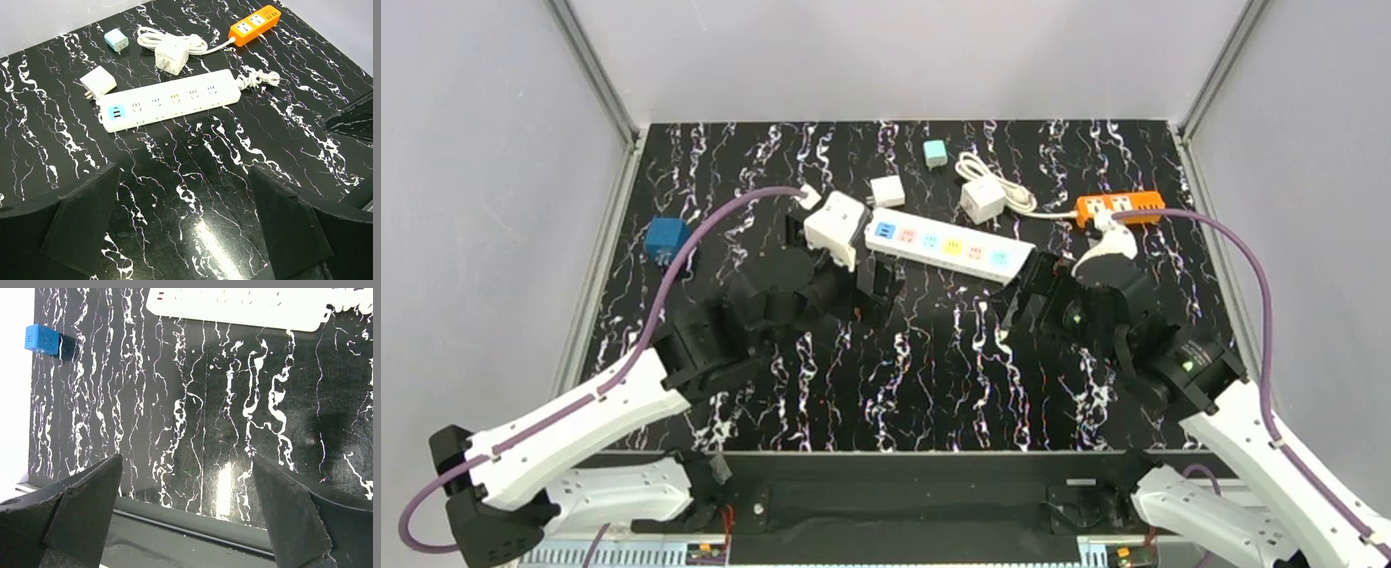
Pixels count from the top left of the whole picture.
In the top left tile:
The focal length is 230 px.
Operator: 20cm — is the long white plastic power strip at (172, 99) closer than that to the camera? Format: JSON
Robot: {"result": false}
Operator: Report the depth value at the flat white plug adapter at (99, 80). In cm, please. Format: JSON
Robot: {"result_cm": 49.4}
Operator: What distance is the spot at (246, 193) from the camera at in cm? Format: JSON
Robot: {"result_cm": 44.1}
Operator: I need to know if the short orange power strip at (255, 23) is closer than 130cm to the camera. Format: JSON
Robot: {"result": true}
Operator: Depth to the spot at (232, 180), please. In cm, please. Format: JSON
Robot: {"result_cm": 45.0}
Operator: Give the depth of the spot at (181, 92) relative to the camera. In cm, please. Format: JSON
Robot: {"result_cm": 49.4}
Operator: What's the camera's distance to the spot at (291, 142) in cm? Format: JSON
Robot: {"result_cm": 49.1}
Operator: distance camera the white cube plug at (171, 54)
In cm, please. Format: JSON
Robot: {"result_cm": 50.1}
